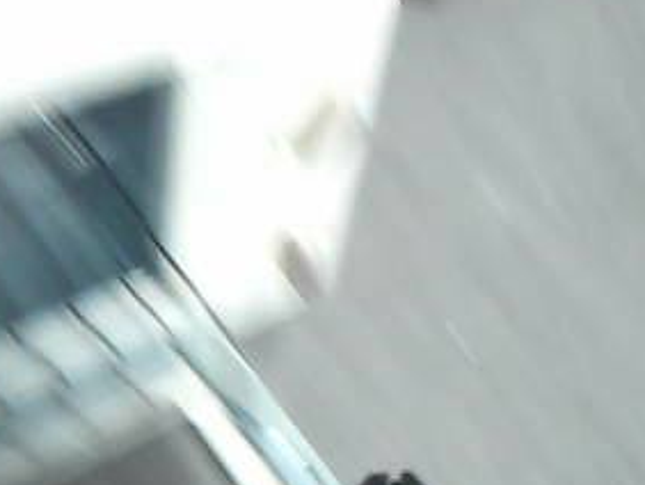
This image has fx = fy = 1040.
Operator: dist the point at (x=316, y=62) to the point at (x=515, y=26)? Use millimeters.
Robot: approx. 374 mm
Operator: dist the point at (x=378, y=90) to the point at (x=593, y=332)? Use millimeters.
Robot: approx. 208 mm
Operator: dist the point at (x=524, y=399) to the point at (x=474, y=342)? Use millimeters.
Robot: approx. 41 mm
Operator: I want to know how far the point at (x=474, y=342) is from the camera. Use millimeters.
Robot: approx. 540 mm
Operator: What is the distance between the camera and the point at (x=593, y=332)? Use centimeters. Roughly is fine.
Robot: approx. 56 cm
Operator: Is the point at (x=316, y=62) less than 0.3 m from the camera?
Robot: no
